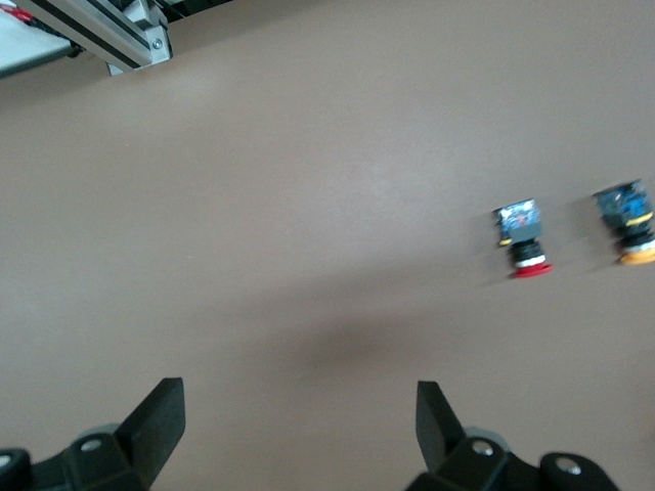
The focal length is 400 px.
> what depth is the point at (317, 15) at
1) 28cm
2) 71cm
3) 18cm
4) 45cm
4)
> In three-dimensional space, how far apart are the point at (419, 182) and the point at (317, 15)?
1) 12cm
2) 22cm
2)
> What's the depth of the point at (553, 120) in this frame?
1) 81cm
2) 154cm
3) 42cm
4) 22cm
3)
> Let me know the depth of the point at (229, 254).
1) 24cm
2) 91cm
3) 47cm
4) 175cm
3)
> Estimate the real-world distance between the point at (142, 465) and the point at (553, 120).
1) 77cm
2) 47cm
2)
